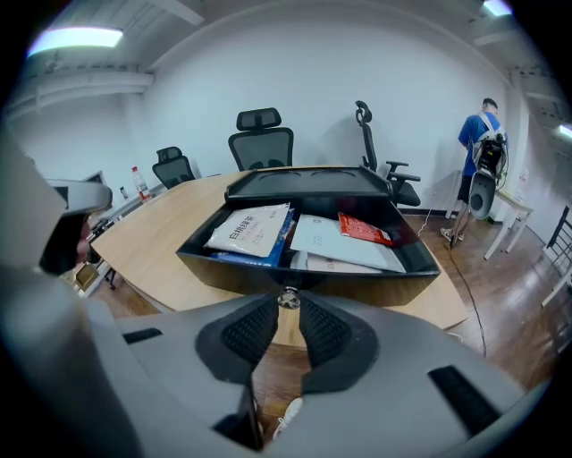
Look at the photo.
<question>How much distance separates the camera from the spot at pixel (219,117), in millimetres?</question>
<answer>1239 millimetres.</answer>
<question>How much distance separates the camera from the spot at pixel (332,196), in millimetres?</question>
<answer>175 millimetres.</answer>
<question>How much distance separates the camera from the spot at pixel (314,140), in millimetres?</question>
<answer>1272 millimetres.</answer>
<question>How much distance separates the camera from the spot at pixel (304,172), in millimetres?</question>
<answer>264 millimetres.</answer>
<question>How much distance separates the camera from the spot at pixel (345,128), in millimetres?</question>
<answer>1138 millimetres.</answer>
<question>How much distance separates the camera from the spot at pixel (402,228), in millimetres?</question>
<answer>128 millimetres.</answer>
